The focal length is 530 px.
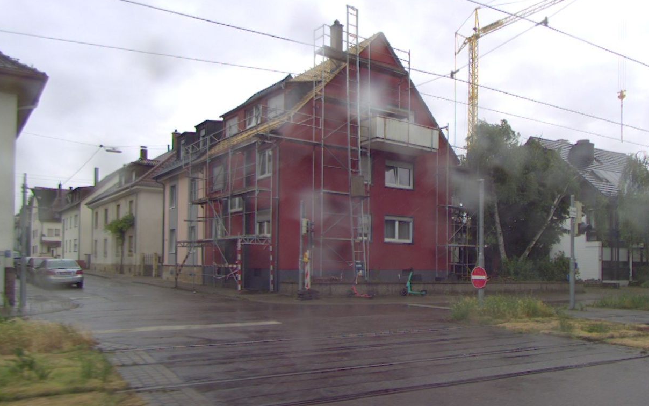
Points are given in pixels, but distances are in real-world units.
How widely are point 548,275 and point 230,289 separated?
1758 cm

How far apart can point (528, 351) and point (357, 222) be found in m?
17.5

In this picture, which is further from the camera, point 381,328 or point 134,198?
point 134,198

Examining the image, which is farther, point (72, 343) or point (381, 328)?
point (381, 328)

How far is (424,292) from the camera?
74.9 feet

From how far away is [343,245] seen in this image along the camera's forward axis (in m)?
25.0

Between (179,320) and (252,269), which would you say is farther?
(252,269)

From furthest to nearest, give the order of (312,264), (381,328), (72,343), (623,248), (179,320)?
(623,248)
(312,264)
(179,320)
(381,328)
(72,343)

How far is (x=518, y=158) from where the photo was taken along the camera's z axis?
97.4ft

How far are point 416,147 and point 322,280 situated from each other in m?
9.14

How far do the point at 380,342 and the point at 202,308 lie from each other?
6828 mm

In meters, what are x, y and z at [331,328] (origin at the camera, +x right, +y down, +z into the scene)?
(0.14, 2.54, 10.97)

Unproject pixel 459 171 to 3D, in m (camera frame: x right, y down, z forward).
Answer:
(7.73, -1.73, 30.18)

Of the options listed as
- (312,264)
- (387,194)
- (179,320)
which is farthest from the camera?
(387,194)

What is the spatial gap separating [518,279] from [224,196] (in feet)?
52.2

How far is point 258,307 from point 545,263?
1605 centimetres

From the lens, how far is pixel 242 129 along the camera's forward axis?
90.2ft

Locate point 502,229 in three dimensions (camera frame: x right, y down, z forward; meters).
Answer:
(11.04, 1.60, 32.38)

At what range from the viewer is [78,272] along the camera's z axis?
26864 mm

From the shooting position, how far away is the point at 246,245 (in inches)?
1003

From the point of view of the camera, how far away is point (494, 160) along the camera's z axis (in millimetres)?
28337

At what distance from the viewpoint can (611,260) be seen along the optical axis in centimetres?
3879

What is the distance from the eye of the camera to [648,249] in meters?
34.8
